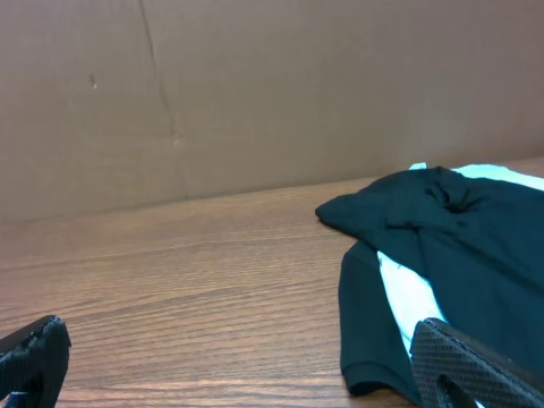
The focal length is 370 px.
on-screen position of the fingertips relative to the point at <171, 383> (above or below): above
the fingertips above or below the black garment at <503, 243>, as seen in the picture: below
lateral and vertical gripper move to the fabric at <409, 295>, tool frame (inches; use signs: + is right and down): 6.2, 5.9
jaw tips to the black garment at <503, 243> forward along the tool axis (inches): 9.4
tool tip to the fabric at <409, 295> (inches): 11.8
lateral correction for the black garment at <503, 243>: right
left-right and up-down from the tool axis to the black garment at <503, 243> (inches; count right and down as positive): 10.2, 4.5
